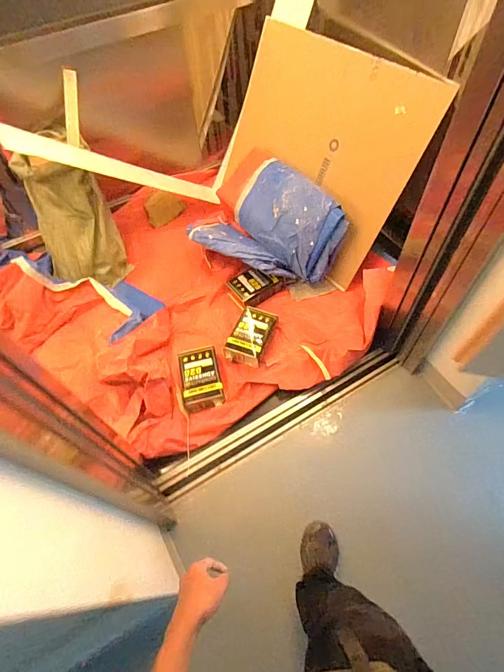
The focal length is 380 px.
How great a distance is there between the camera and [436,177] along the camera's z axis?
1019mm

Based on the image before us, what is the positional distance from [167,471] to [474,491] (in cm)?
118.2

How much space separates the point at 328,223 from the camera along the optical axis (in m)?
1.619

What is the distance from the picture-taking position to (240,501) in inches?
53.35

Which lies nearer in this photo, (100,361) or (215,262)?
(100,361)

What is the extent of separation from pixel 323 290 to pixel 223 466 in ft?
2.975

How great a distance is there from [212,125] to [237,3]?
0.552 meters

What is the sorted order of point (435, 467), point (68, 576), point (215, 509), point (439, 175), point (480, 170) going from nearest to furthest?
point (68, 576), point (480, 170), point (439, 175), point (215, 509), point (435, 467)

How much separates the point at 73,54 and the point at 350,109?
1.310 m

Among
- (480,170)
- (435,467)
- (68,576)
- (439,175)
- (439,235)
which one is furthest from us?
(435,467)

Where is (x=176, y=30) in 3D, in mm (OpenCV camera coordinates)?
(-367, -1490, 1831)

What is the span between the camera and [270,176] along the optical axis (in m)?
1.724

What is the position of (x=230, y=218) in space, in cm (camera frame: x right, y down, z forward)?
(-10.9, -60.4, 193.8)

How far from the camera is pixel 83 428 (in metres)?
0.848

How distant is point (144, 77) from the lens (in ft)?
6.329

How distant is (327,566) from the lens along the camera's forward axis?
1.170 meters

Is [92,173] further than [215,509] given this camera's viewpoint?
Yes

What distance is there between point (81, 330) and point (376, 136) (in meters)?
1.525

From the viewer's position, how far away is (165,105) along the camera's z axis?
6.722ft

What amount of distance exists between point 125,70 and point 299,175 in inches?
42.28

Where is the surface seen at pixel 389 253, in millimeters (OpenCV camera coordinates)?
(596, -357, 1630)

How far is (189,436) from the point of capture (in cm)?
143.5

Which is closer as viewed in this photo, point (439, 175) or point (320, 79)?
point (439, 175)
